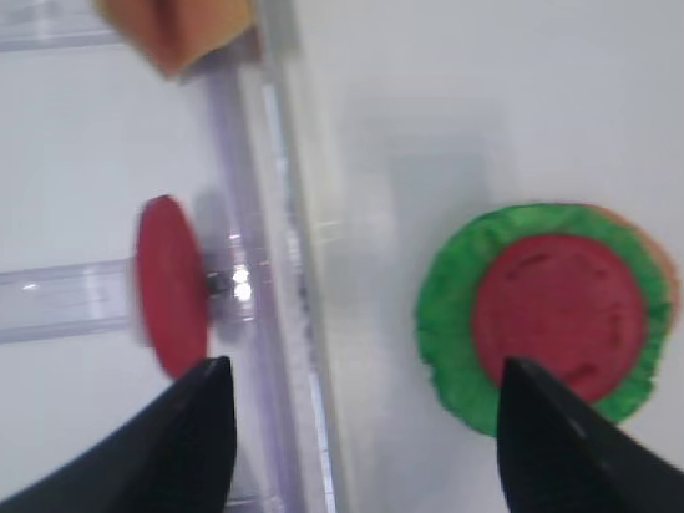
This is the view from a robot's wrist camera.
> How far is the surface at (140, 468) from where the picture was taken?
8.0 cm
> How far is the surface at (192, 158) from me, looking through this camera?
28.8 cm
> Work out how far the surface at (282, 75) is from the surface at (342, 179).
5.7 cm
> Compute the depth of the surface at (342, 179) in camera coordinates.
29.4 cm
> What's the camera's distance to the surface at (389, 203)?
29.7 cm
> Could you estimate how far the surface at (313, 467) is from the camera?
30.0 cm
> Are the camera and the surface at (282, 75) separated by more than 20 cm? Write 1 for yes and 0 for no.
1
